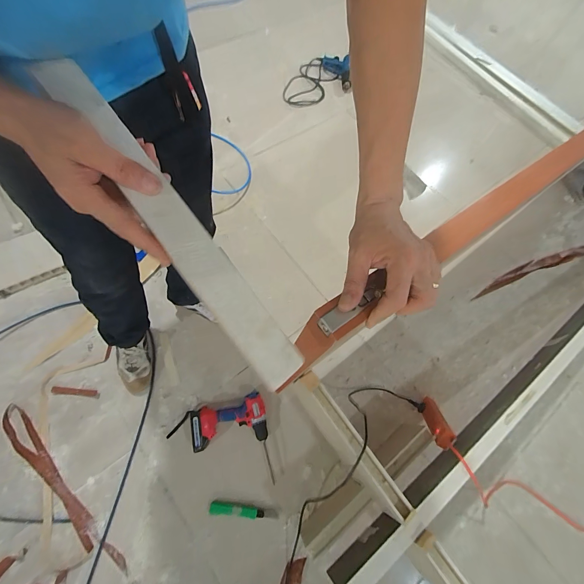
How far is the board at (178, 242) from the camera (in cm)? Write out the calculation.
Edges: (45, 63), (290, 379)
Physical span: about 37.4 cm
Span in pixels = sqrt((290 - 45)^2 + (379 - 63)^2) = 400 px
Focal length: about 300 px
Distance from the camera = focal length * physical span / span in pixels = 300 * 37.4 / 400 = 28.1 cm
